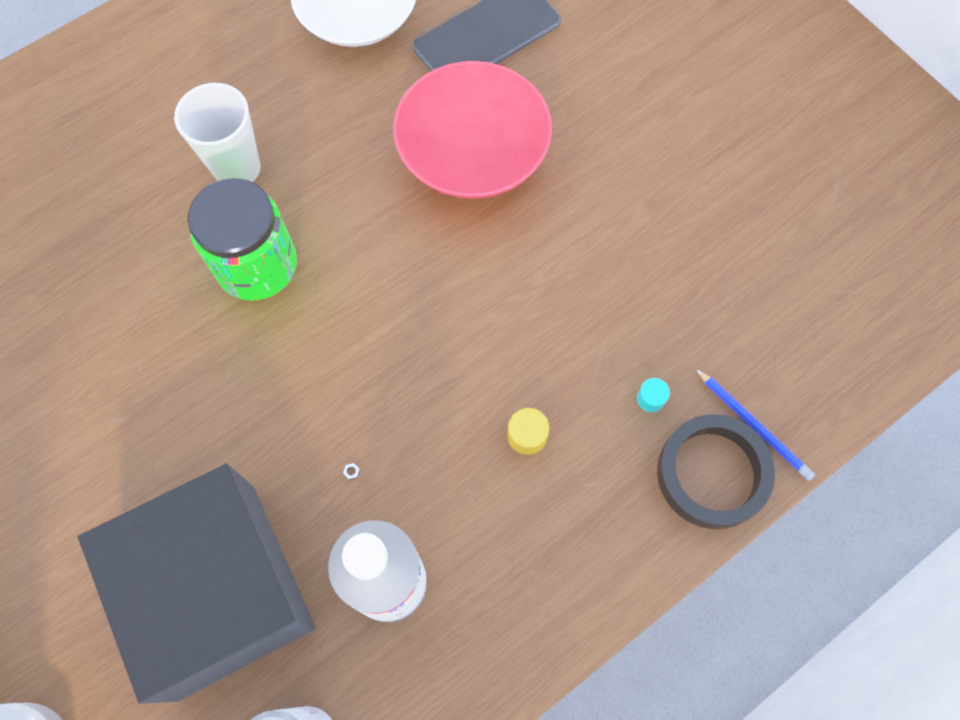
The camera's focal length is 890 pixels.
(1) How far into the scene is pixel (138,98), counting from the camera in centimeters? Reply in plain English.
Solution: Maybe 96.0 cm.
(2) Tell which is farther away: the jar at (242,238) or pixel (894,146). Reply in plain English.
Solution: Pixel (894,146).
(3) What's the camera's distance to the cup at (217,122) in centimeters? Reply in plain English.
Solution: 89.5 cm.
(4) Camera-to-phone at (486,32) range in centimeters? Reply in plain English.
Solution: I'd say 97.9 cm.
(5) Taking depth into account, what's the distance between pixel (310,389) and the jar at (242,238) in centimeters? Reply in plain English.
Solution: Estimated: 15.6 cm.
(6) How far is the bowl at (472,129) to the phone at (486,32) in centimeters? Reply in plain English.
Solution: It's about 12.3 cm.
(7) What is the depth separation between pixel (222,274) and pixel (685,674), the farther of the two in centimeters? Reply in plain English.
Solution: About 56.4 cm.
(8) What's the camera depth reading for the bowl at (472,129) in centimeters? Reply in plain English.
Solution: It's roughly 94.1 cm from the lens.
